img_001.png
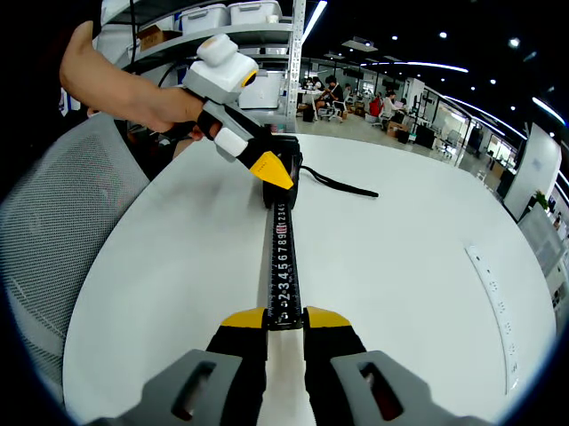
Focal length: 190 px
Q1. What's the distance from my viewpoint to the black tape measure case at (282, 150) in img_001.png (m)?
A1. 0.22m

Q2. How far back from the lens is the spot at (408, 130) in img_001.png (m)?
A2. 3.49m

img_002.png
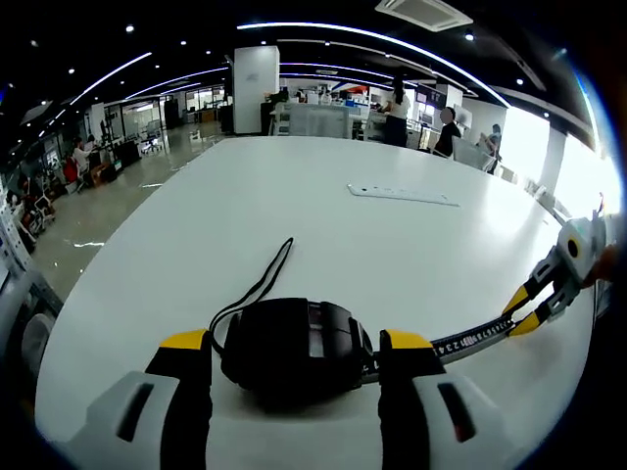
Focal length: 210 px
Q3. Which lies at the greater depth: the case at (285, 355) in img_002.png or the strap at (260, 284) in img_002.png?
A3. The strap

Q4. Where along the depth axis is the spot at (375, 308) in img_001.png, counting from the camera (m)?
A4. 0.15m

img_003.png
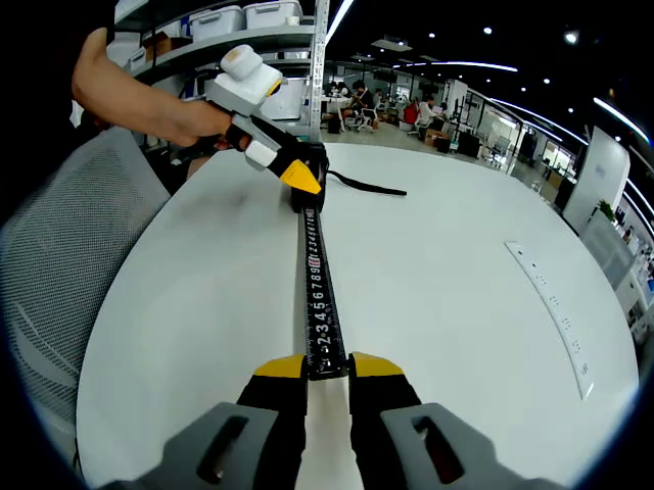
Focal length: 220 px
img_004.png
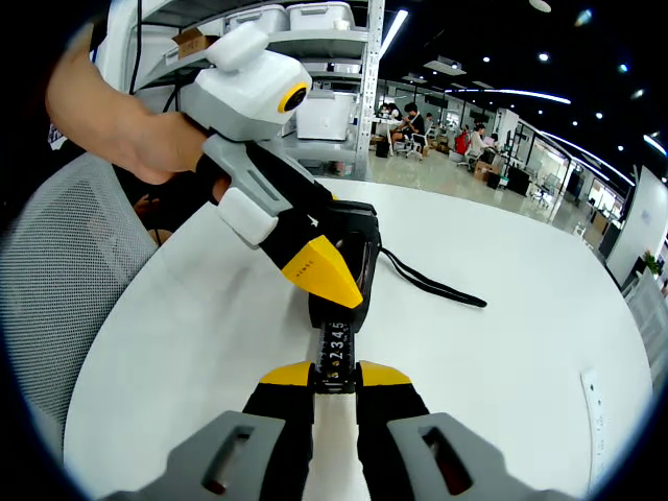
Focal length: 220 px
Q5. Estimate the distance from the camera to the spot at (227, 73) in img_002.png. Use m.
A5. 4.22m

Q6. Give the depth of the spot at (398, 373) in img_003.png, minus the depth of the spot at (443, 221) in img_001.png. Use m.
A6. -0.18m

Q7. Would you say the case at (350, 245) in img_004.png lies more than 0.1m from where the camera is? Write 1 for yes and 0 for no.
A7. 1

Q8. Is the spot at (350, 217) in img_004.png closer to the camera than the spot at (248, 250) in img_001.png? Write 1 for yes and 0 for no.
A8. 1

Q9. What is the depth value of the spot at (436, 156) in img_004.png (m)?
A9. 4.36m

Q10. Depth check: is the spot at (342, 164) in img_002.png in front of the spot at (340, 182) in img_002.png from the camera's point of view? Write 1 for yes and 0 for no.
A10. 0

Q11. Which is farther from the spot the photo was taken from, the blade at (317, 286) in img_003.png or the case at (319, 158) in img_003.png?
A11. The case

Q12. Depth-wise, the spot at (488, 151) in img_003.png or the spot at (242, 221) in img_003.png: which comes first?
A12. The spot at (242, 221) in img_003.png

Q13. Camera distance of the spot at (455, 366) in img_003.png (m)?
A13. 0.14m

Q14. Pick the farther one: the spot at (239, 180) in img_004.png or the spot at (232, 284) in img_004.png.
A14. The spot at (232, 284) in img_004.png

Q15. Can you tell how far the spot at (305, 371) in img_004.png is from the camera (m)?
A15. 0.09m

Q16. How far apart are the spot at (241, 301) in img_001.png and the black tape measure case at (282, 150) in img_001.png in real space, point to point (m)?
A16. 0.17m

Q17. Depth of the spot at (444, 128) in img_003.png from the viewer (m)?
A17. 3.72m

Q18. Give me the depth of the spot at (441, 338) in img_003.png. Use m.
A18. 0.16m

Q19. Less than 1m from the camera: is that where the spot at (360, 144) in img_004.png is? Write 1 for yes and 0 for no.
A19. 1

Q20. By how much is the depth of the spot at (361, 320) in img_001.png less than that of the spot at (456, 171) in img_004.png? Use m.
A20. 3.54m

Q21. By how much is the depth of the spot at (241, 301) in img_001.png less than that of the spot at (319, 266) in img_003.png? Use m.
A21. 0.03m

